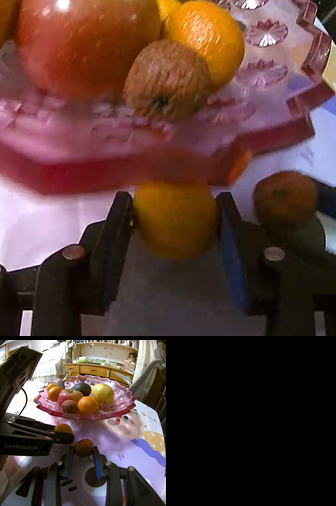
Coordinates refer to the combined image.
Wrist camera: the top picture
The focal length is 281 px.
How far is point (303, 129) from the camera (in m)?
0.096
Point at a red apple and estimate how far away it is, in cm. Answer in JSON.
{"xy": [85, 27], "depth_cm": 9.1}
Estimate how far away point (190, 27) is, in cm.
11.3
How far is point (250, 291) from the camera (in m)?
0.066
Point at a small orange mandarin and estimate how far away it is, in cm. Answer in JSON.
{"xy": [176, 220], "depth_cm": 9.9}
